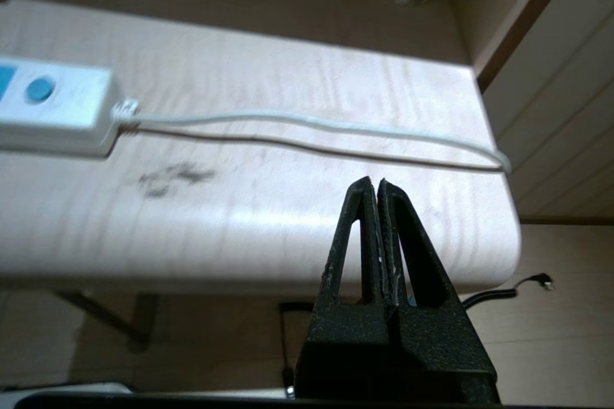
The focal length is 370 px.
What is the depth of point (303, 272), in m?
0.25
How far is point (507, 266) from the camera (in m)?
0.28
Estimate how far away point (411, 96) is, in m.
0.33
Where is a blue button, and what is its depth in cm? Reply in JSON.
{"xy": [40, 89], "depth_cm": 22.3}
